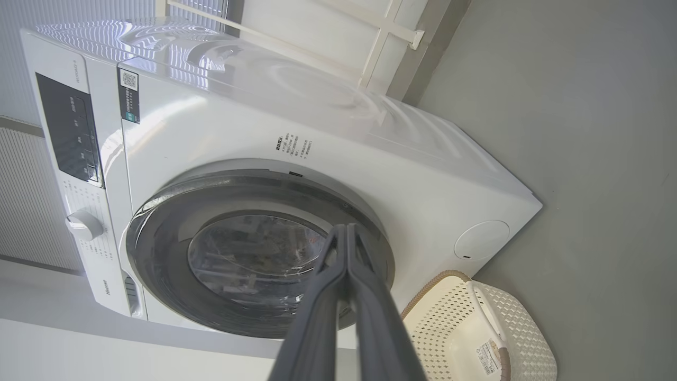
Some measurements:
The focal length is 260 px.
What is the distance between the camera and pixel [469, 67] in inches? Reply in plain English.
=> I'd estimate 31.0 inches.
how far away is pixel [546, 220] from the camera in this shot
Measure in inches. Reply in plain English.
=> It's 17.5 inches away.
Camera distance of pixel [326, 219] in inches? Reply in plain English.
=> 13.9 inches.
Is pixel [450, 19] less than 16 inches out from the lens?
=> No.
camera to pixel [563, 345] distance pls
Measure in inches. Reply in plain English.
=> It's roughly 14.3 inches from the lens.
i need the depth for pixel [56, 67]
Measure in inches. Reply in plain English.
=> That's 11.1 inches.
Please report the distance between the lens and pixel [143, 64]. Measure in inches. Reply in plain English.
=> 11.7 inches from the camera.
